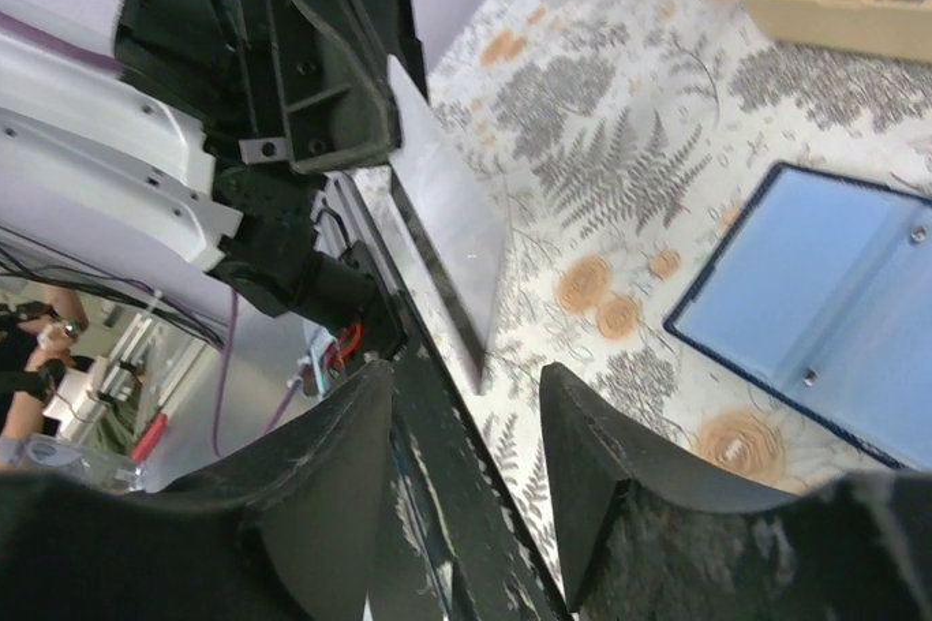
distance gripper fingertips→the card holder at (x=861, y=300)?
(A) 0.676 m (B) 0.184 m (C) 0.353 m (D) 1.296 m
B

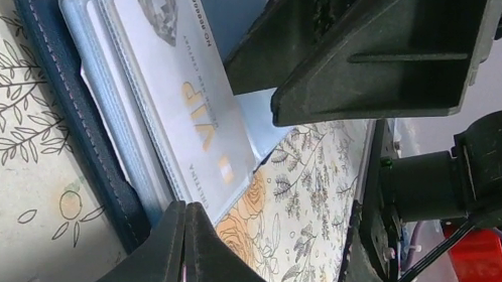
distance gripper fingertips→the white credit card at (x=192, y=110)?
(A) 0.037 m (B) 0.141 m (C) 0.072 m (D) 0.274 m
A

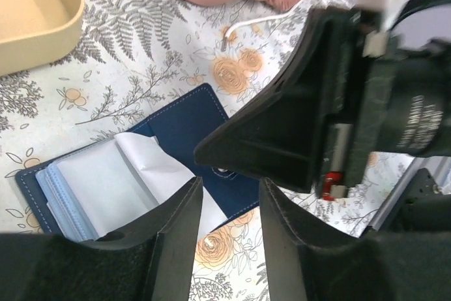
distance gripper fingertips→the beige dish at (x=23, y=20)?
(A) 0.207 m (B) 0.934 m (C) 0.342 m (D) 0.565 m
A

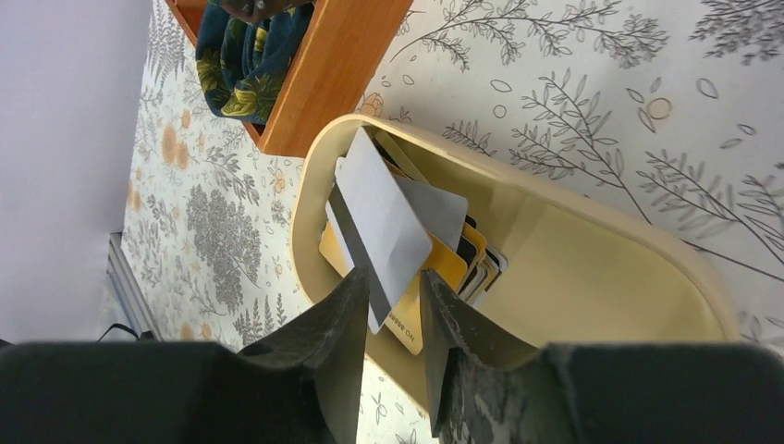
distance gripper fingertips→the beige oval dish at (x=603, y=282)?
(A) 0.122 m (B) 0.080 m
B

